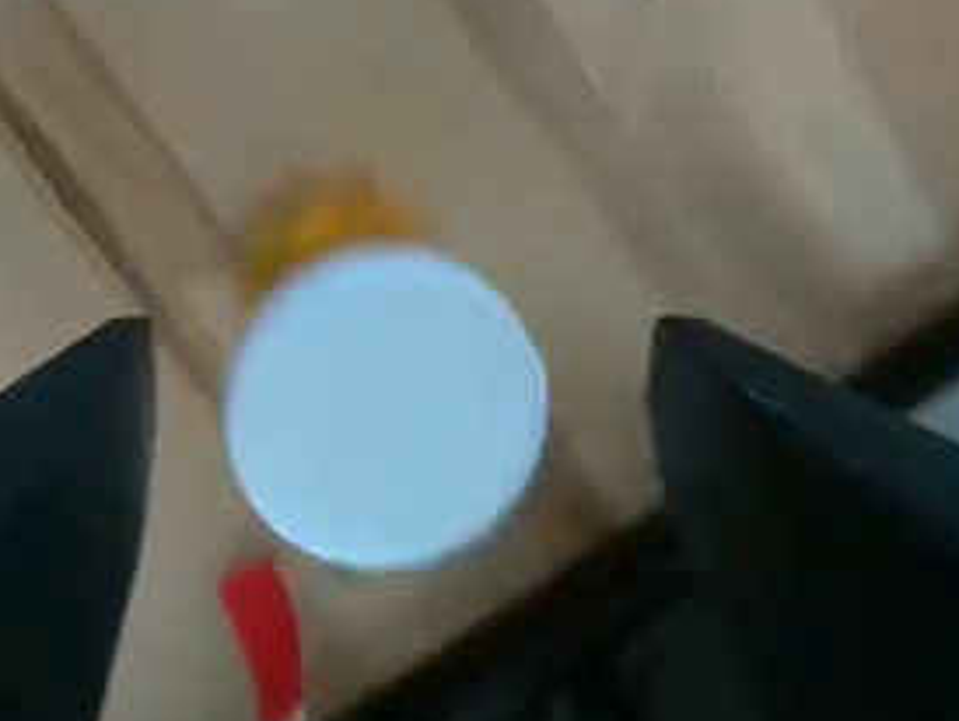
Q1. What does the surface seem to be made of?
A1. The surface appears to be made of wood.

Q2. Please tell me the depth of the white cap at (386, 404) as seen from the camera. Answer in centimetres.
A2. 15.5

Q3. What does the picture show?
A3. A blurry view from above shows a round pale blue-white lid or disc between two dark gripper fingers, with something orange-yellow behind it and a red strip nearby on a wood-like surface.

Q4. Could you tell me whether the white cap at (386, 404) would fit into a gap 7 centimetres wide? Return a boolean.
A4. true

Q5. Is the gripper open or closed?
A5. Open

